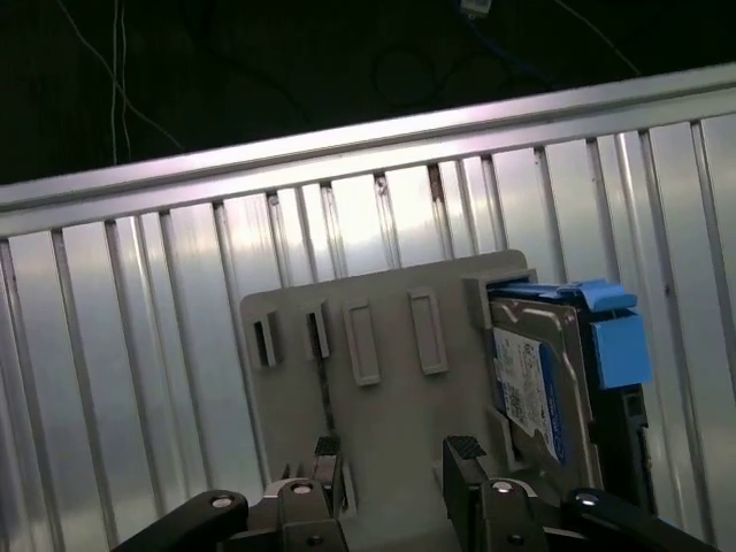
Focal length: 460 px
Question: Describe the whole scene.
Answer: A black two-fingered gripper reaches in from the bottom edge over a grey plastic holder with several slots. A hard drive with bright blue plastic parts sits at the holder's right side. Beneath them is a shiny ridged metal surface, with a dark area and a few thin wires beyond it.

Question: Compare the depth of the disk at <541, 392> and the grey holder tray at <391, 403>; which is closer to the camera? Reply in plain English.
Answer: Measured from the camera, the closer of the disk at <541, 392> and the grey holder tray at <391, 403> is the disk.

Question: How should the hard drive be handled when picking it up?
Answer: Gently, by its edges, without dropping it

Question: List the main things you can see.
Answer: Hard drive, grey holder, ridged metal surface, black gripper, wires

